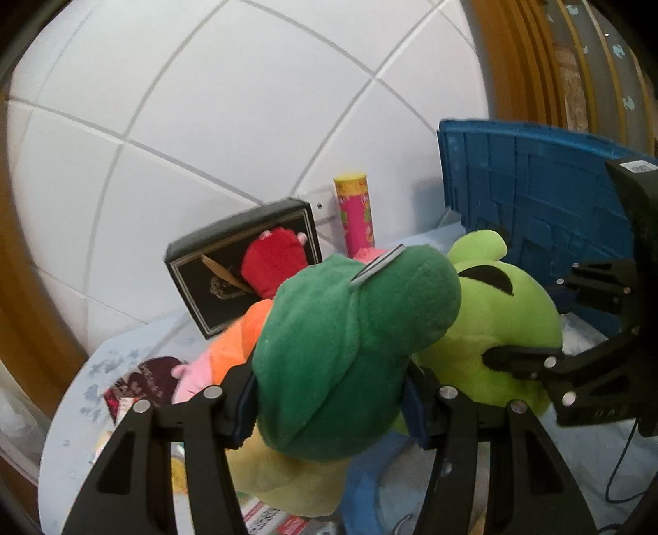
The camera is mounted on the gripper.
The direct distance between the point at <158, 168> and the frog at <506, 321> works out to six hundred seven millimetres.
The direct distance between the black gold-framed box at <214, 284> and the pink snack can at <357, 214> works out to three hundred four millimetres.
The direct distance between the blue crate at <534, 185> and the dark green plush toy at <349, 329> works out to three hundred ninety-three millimetres.
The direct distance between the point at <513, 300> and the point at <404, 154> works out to five hundred eighty-one millimetres.
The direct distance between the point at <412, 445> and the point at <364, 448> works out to one hundred eighty-one millimetres.
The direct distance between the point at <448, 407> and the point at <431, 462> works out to two hundred ten millimetres.
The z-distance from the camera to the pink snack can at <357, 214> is four hundred ninety-two millimetres.
